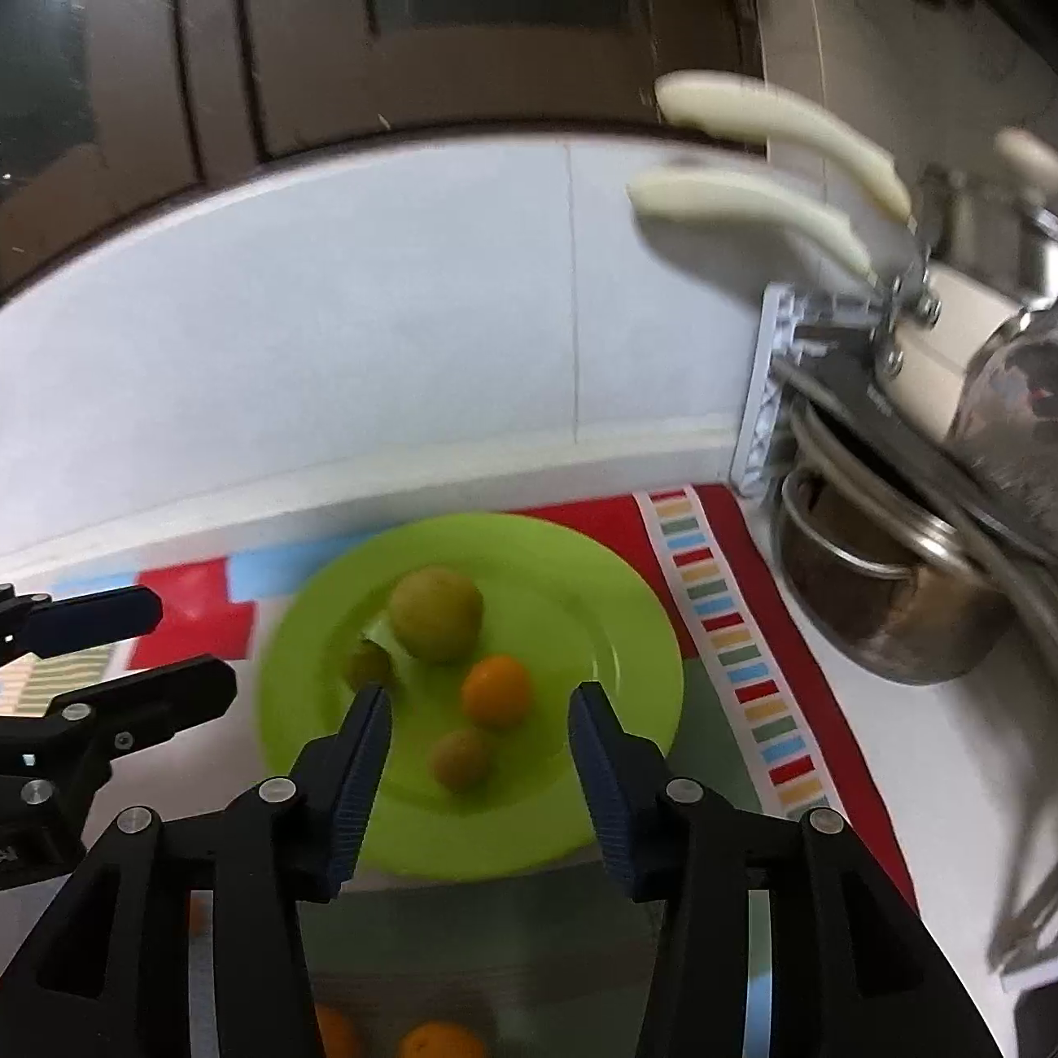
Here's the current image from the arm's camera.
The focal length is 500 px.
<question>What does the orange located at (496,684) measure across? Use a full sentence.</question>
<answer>The span of the orange located at (496,684) from edge to edge is 3.3 cm.</answer>
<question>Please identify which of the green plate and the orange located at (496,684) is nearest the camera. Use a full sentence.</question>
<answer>Of the green plate and the orange located at (496,684), nearest the camera position is the orange.</answer>
